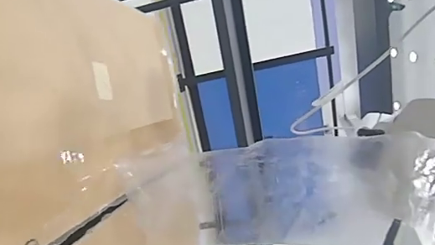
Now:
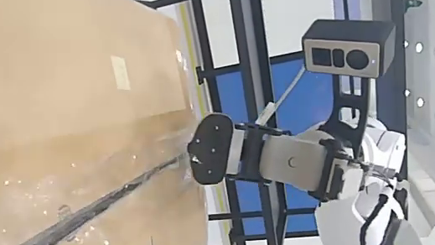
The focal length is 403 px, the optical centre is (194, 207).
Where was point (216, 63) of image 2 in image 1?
[198, 70]
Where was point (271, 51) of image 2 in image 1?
[255, 57]
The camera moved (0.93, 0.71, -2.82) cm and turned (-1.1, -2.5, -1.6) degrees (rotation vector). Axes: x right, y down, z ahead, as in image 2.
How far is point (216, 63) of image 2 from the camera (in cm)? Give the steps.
In image 1: (198, 70)
Lens distortion: small
Corrected for the turn = (198, 70) rotated by (1.1, 2.5, 1.6) degrees = (220, 61)
Disparity in x = 220 - 216 = 4 px, too small to triangulate
Estimated depth ≈ 308.3 cm
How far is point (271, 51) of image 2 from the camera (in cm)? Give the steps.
In image 1: (255, 57)
Lens distortion: small
Corrected for the turn = (255, 57) rotated by (1.1, 2.5, 1.6) degrees = (278, 49)
Disparity in x = 278 - 271 = 7 px, too small to triangulate
Estimated depth ≈ 290.5 cm
